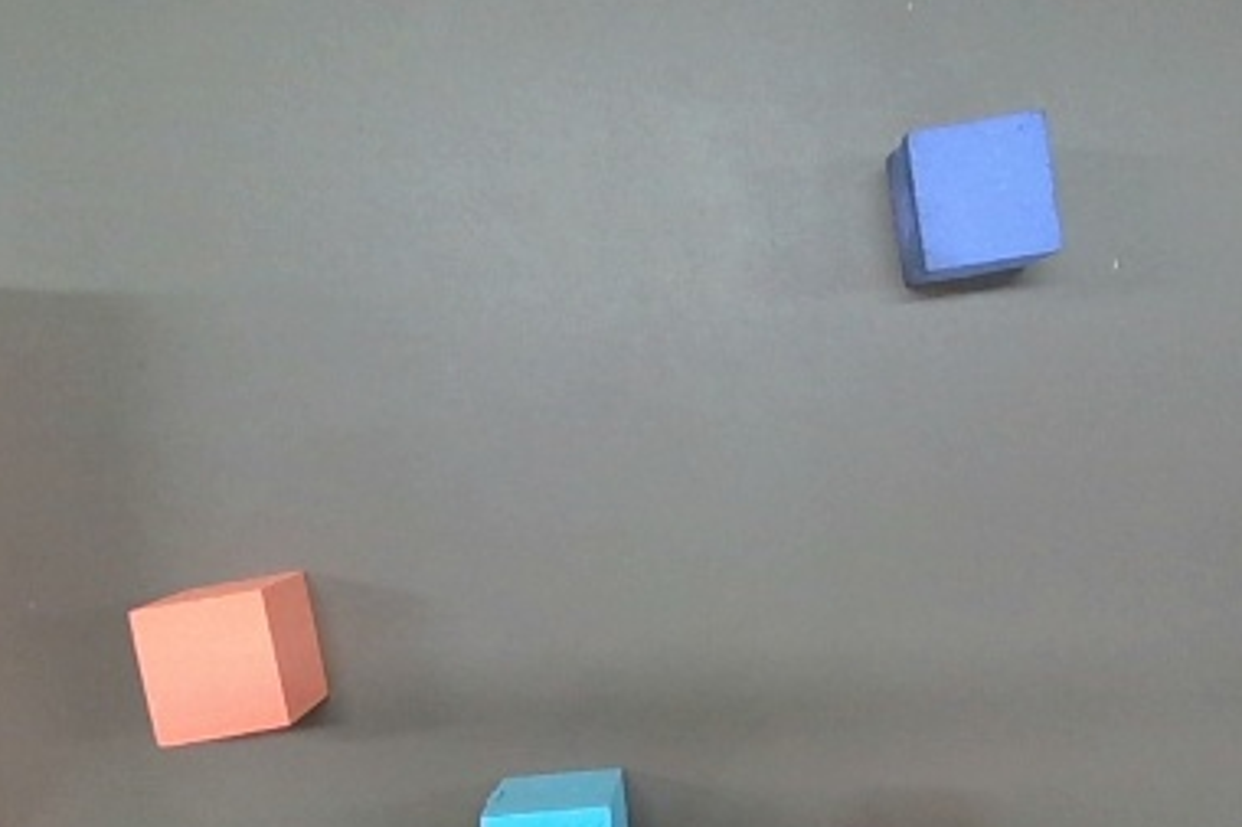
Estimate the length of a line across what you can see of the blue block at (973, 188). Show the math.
Real size ≈ 6.3 cm
Opposite edges: (963, 121), (986, 273)
Size in the image = √((986 - 963)² + (273 - 121)²) = 154 px
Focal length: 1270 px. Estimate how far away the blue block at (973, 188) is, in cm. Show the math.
Depth = focal length · real size / size in the image = 1270 · 6.3 / 154 = 52.0 cm
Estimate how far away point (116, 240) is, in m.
0.58
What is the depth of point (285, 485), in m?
0.60
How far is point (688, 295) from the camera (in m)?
0.59
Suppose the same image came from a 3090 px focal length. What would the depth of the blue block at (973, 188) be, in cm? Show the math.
Depth = focal length · real size / size in the image = 3090 · 6.3 / 154 = 126.4 cm
